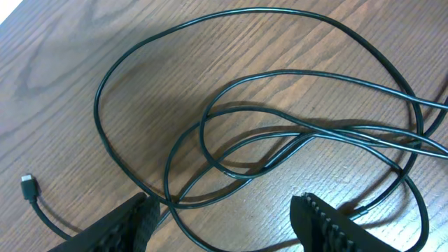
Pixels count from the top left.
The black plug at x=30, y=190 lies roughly 25.6 cm from the fingertips.
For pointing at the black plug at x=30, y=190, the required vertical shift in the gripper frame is down.
